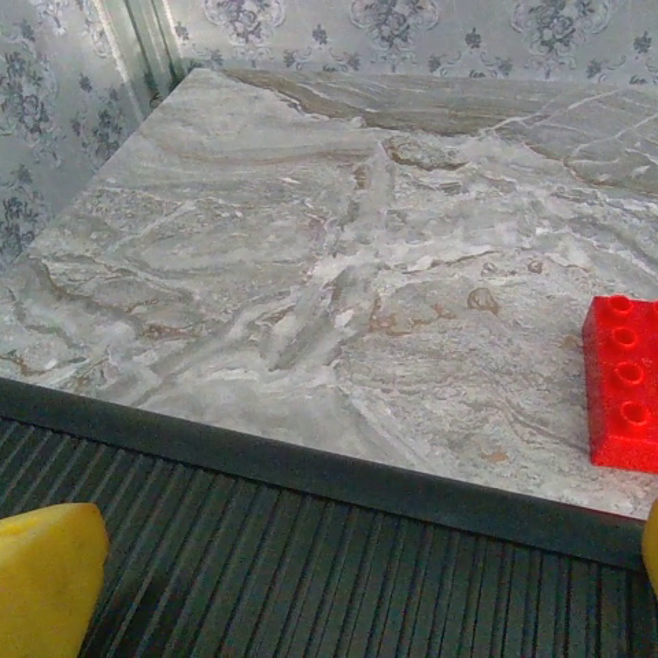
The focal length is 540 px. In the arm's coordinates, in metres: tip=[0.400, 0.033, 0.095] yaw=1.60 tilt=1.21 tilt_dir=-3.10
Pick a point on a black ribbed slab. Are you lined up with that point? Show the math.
Black ribbed slab: pixel (329, 549)
Going straight down, the gripper lands at: (373, 566)
Offset right in the picture ~ -0.009 m
Offset up in the picture ~ 0.004 m
Picture right, in the arm's axes = (cos(yaw), sin(yaw)) = (cos(1.60), sin(1.60)) = (-0.029, 1.000)
Picture up, in the arm's axes = (-sin(yaw), cos(yaw)) = (-1.000, -0.029)
Move = offset right * picture right + offset up * picture up = -0.009 * (-0.029, 1.000) + 0.004 * (-1.000, -0.029) = (-0.004, -0.009) m
Target = tip + move = (0.400, 0.033) + (-0.004, -0.009) = (0.396, 0.024) m
Length of the move = sqrt((-0.004)**2 + (-0.009)**2) = 0.010 m
Lined up (within 0.02 m)? 0.010 < 0.02, so yes
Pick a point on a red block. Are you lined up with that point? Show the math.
Red block: pixel (644, 384)
Going straight down, the gripper lands at: (373, 566)
Offset right in the picture ~ 0.091 m
Offset up in the picture ~ 0.074 m
Picture right, in the arm's axes = (cos(yaw), sin(yaw)) = (cos(1.60), sin(1.60)) = (-0.029, 1.000)
Picture up, in the arm's axes = (-sin(yaw), cos(yaw)) = (-1.000, -0.029)
Move = offset right * picture right + offset up * picture up = 0.091 * (-0.029, 1.000) + 0.074 * (-1.000, -0.029) = (-0.077, 0.089) m
Target = tip + move = (0.400, 0.033) + (-0.077, 0.089) = (0.323, 0.122) m
Length of the move = sqrt((-0.077)**2 + 0.089**2) = 0.118 m
Lined up (within 0.02 m)? 0.118 >= 0.02, so no
